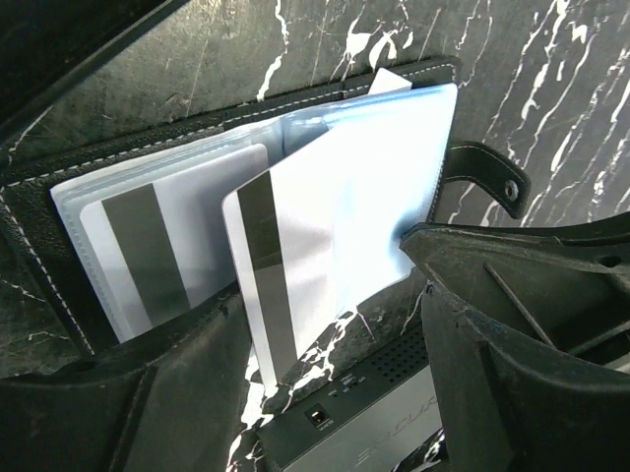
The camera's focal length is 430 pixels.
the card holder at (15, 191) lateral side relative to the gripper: left
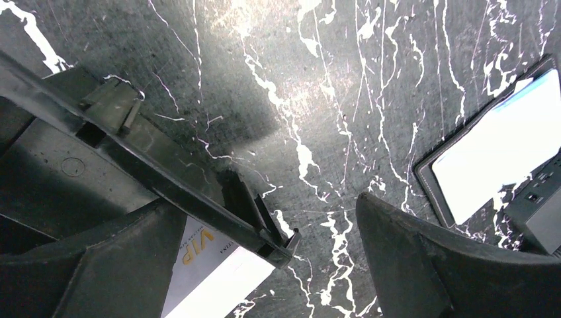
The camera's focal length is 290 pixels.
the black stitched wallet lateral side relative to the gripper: right
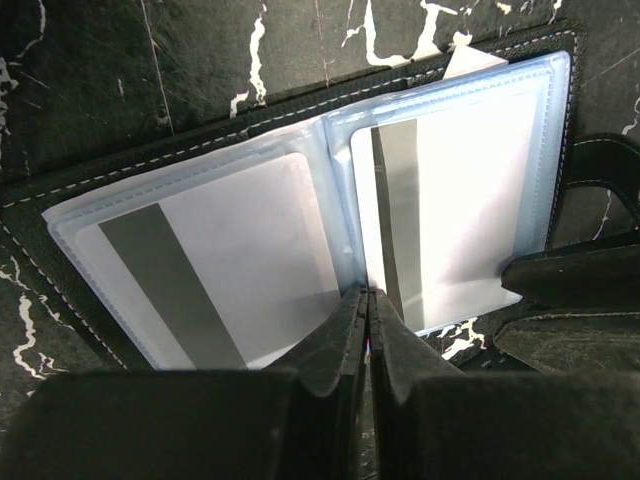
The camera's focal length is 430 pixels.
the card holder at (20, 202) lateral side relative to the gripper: left
